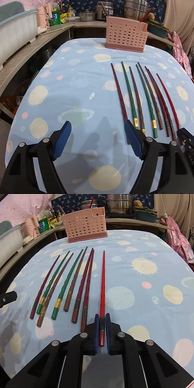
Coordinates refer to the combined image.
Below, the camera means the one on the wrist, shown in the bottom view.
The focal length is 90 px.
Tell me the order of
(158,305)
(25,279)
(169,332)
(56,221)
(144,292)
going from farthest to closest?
1. (56,221)
2. (25,279)
3. (144,292)
4. (158,305)
5. (169,332)

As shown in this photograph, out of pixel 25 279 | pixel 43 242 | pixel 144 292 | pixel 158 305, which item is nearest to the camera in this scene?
pixel 158 305

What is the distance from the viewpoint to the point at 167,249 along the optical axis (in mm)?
238

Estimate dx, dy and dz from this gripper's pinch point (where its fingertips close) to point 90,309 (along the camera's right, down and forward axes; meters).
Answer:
(-0.020, -0.013, 0.015)

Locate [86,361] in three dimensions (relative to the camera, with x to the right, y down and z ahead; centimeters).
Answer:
(-1.4, 8.9, 9.2)

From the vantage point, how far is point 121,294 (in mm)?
150

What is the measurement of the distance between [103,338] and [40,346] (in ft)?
0.355

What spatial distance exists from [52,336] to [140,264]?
0.760ft

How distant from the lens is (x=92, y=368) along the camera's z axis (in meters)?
0.085

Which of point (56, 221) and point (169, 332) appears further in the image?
point (56, 221)

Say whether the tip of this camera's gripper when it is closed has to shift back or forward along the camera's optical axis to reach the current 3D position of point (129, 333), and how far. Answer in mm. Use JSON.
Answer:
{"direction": "back", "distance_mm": 20}

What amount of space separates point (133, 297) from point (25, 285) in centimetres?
30.4

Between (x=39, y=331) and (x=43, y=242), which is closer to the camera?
(x=39, y=331)

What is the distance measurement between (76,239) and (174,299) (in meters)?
0.428

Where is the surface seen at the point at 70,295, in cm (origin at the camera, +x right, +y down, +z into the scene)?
(-4.7, 0.9, 16.3)

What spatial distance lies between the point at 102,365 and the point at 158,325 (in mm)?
93

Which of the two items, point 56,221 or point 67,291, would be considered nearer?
point 67,291

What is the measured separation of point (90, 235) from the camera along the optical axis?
1.170 ft

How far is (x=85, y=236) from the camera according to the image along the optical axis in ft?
1.179

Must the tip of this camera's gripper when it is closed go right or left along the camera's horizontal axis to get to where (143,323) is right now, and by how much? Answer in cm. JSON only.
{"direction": "right", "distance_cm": 5.5}

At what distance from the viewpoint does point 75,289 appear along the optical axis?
174 mm

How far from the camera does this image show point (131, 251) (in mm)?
238

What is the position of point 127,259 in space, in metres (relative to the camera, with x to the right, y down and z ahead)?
(0.075, -0.080, 0.213)

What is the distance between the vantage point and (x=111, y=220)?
60.1 centimetres

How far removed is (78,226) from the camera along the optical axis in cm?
32.3

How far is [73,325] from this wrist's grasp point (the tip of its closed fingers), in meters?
0.046

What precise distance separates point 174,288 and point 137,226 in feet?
2.720
